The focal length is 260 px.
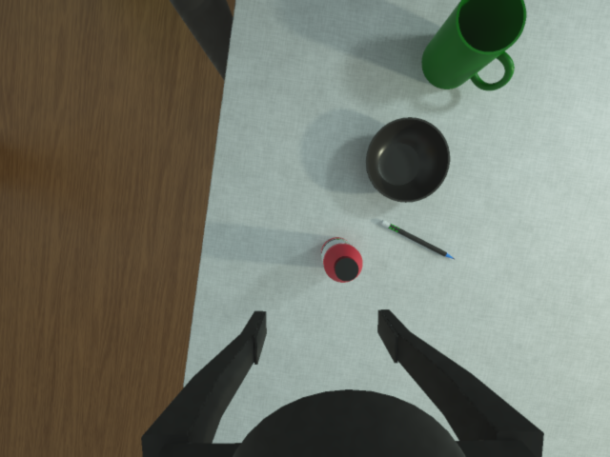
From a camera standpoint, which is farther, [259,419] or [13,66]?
[13,66]

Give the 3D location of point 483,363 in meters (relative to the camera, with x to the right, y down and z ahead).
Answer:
(0.310, 0.234, 0.443)

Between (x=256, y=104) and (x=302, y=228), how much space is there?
21.3cm

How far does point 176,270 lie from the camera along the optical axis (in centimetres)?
124.4

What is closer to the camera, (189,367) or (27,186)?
(189,367)

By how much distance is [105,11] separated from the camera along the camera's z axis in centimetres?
113.7

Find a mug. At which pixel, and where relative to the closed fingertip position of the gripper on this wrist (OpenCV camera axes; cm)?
(481, 33), offset (24.2, -34.1, 19.8)

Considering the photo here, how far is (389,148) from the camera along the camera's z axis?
40.7 cm

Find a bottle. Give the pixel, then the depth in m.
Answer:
(341, 260), 0.319 m

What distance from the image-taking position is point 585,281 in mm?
427

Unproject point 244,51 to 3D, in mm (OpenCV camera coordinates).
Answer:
(-95, -277, 401)

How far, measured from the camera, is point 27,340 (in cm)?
128.9

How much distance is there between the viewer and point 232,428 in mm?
462

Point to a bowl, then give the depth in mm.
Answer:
(408, 160), 409 mm

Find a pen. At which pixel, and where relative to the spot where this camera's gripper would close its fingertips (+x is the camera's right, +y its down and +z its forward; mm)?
(416, 239), offset (169, -44, 247)

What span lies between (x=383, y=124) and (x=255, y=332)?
15.00 inches

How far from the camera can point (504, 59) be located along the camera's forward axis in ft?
1.05

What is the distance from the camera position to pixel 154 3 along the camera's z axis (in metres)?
1.13

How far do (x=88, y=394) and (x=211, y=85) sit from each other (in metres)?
1.66

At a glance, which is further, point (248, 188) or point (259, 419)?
point (259, 419)

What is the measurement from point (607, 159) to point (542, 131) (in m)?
0.11
